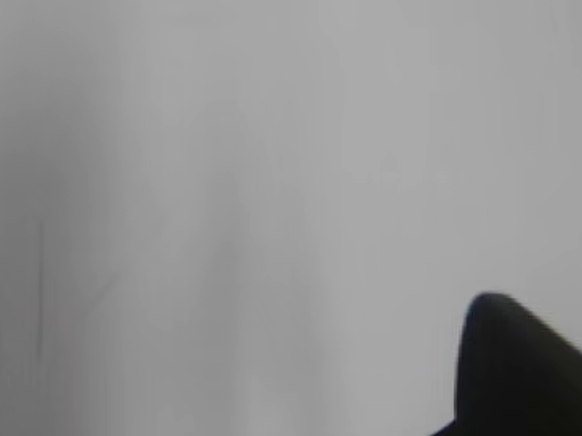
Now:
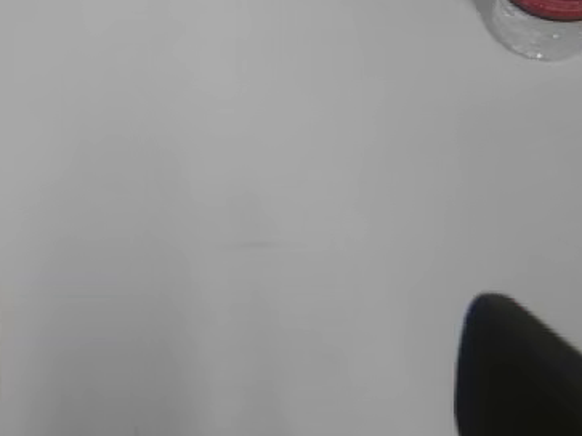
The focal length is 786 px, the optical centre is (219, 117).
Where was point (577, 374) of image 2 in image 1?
on the gripper
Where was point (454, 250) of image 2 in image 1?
[422, 48]
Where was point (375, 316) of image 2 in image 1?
[321, 120]
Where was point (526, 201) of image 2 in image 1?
out of view
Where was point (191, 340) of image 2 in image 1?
[107, 132]
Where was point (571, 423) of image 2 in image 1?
on the gripper
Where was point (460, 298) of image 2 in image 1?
[420, 107]
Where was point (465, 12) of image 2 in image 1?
out of view
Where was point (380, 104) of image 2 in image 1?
out of view
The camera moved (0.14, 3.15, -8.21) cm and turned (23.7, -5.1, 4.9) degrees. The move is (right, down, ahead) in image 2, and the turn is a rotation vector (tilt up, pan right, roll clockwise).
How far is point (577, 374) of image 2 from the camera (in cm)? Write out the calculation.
In image 1: it moves with the camera, so can't triangulate
Estimated depth ≈ 9.2 cm
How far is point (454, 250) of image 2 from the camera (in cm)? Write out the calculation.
In image 1: (422, 48)
Lens distortion: small
With the camera's turn undone = (422, 48) rotated by (-23.7, 5.1, -4.9) degrees = (519, 363)
Shift in y = 363 - 250 = 113 px
Pixels from centre = 363 - 117 = 246 px
Depth = (focal length * move down - pixels from centre * move ahead) / shift = (786 * 3.15 - 246 * (-8.21)) / 113 = (2475.9 - (-2019.66)) / 113 = 4495.56 / 113 = 39.8 cm
